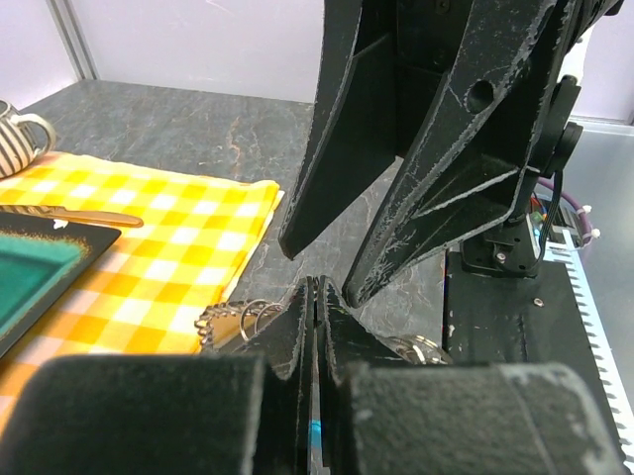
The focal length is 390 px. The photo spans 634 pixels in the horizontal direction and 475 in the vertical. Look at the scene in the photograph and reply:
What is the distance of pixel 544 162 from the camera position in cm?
33.3

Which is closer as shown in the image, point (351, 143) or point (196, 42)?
point (351, 143)

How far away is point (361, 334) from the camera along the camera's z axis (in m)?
0.09

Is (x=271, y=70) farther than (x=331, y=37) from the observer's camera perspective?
Yes

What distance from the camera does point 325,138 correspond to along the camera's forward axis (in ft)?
0.49

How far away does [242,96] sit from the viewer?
689 millimetres

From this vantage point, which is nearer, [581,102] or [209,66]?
[581,102]

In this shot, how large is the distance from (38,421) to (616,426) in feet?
1.14

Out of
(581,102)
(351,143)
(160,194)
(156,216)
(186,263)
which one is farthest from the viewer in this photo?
(581,102)

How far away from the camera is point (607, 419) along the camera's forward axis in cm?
26.9

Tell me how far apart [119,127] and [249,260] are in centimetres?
37.9

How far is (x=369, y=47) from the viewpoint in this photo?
0.14m

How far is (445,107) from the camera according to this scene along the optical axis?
121 millimetres

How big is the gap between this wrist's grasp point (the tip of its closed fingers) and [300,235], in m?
0.03

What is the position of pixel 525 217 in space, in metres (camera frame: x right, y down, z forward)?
(0.220, -0.023, 0.418)

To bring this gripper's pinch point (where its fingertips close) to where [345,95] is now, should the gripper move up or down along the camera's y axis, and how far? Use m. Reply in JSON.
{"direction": "up", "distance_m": 0.072}

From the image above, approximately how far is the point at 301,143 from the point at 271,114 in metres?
0.11

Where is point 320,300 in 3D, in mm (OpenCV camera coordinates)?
(-1, 19, 122)

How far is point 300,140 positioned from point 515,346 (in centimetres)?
39.5

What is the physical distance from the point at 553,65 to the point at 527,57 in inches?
0.62

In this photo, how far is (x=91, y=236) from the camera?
376 mm

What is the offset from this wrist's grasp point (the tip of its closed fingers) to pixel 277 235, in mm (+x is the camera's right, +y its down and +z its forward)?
(-46, -22, 265)

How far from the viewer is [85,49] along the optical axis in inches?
29.80

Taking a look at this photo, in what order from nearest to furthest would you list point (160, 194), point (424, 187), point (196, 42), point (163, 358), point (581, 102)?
point (163, 358) → point (424, 187) → point (160, 194) → point (581, 102) → point (196, 42)

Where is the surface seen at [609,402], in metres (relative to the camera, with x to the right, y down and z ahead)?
(0.208, 0.119, 0.279)

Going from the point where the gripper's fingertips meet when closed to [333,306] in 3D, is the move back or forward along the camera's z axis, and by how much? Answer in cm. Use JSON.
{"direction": "back", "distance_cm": 3.5}

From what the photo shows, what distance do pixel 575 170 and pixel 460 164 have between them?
1.538ft
